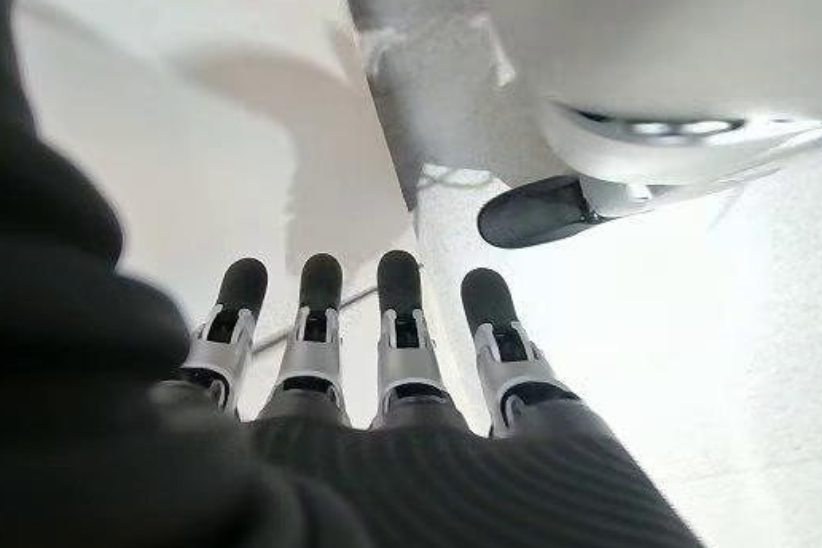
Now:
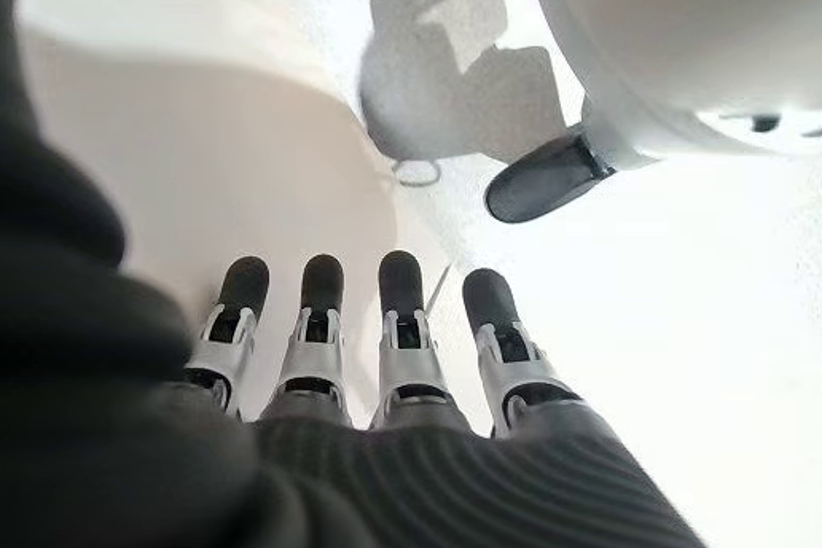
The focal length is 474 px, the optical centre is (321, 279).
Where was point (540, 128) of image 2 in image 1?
[549, 163]
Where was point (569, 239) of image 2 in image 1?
[548, 277]
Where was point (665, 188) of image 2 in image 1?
[650, 251]
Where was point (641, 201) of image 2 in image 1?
[625, 258]
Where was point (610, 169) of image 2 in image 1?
[599, 216]
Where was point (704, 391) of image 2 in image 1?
[637, 455]
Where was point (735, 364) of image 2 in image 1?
[673, 437]
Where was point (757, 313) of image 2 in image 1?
[707, 394]
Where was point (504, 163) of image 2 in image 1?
[505, 188]
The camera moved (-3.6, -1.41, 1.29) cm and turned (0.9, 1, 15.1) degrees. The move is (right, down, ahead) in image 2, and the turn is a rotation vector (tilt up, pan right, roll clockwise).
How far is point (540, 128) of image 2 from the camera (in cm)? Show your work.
Same point in image 1: (549, 163)
Lens distortion: small
With the camera's turn undone = (549, 163) rotated by (-0.9, -1, -15.1) degrees = (501, 118)
Shift in x = 501 − 540 = -39 px
Pixels from centre = 501 − 321 = 180 px
Depth = (focal length × move right − pixels from centre × move ahead) / shift = (474 × (-3.6) − 180 × 1.29) / (-39) = (-1706.4 − 232.2) / (-39) = -1938.6 / (-39) = 49.7 cm
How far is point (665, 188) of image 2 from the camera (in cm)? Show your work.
Same point in image 1: (650, 251)
Lens distortion: small
With the camera's turn undone = (650, 251) rotated by (-0.9, -1, -15.1) degrees = (620, 176)
Shift in x = 620 − 665 = -45 px
Pixels from centre = 620 − 321 = 299 px
Depth = (focal length × move right − pixels from centre × move ahead) / shift = (474 × (-3.6) − 299 × 1.29) / (-45) = (-1706.4 − 385.71) / (-45) = -2092.11 / (-45) = 46.5 cm
